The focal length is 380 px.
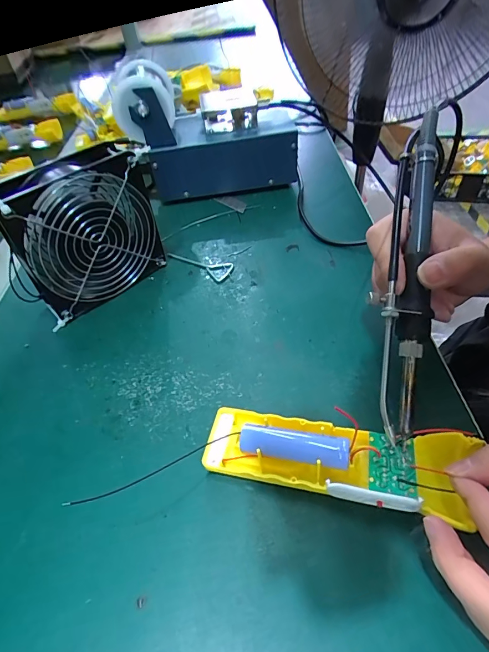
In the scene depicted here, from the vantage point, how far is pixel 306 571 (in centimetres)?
21.1

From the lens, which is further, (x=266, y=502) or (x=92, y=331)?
(x=92, y=331)

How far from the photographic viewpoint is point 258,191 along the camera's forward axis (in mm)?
485

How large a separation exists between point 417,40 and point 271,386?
595 mm

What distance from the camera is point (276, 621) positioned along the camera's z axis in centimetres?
19.6

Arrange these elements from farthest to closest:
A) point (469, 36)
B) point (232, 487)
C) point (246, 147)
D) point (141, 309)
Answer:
point (469, 36) → point (246, 147) → point (141, 309) → point (232, 487)

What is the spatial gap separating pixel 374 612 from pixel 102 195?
0.339 metres

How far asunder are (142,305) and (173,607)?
244 mm

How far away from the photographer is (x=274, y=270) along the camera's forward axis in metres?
0.388

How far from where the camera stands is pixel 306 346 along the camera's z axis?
0.317 m

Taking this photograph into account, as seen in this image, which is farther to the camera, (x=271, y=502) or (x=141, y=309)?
(x=141, y=309)

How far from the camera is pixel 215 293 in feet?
1.200

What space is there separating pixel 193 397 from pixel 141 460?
58mm

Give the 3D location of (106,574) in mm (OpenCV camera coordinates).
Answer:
(-79, 142, 216)

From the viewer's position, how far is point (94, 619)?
0.662ft

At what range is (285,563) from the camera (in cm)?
21.4

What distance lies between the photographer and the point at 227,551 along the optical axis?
0.219 metres

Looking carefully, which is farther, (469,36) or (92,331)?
(469,36)

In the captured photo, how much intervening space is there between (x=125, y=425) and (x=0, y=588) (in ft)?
0.366

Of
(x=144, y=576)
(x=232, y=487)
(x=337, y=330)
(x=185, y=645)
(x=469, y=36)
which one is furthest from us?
(x=469, y=36)

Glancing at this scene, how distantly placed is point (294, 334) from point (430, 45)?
54.2cm

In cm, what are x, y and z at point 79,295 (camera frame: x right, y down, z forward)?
(-15.0, -2.8, 34.3)

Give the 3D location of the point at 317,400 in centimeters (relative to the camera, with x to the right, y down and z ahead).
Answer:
(5.5, 5.6, 28.1)
